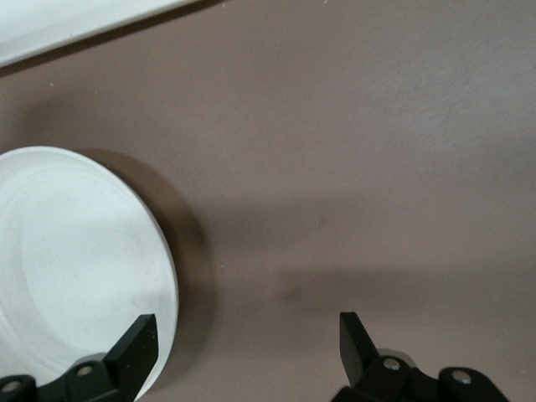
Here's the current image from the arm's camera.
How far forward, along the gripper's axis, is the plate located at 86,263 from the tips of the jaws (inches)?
3.2
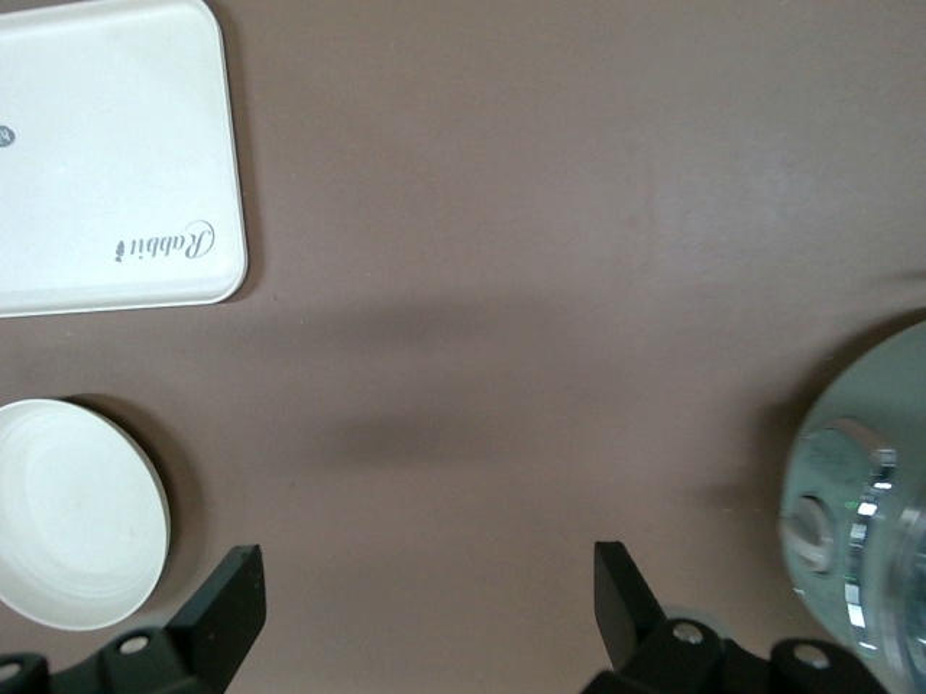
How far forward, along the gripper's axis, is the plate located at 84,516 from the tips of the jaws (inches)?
11.8
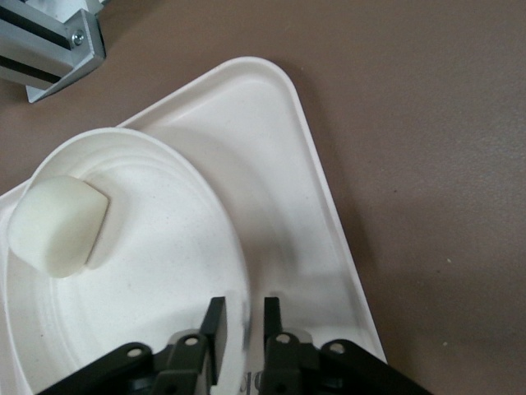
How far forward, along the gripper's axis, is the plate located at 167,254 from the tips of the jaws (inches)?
1.6
